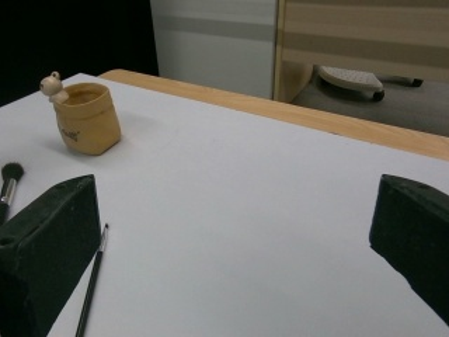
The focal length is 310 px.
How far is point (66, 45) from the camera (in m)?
1.180
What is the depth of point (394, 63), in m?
1.236
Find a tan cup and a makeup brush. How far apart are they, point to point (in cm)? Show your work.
Tan cup: at (86, 115), depth ~ 38.3 cm
Makeup brush: at (11, 172), depth ~ 38.3 cm
Offset across the image ~ 11.8 cm
Depth offset = 38.3 - 38.3 = 0.0 cm
Straight-line distance = sqrt(offset across the image**2 + depth offset**2) = sqrt(11.8**2 + 0.0**2) = 11.8 cm
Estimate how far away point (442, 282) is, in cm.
7.0
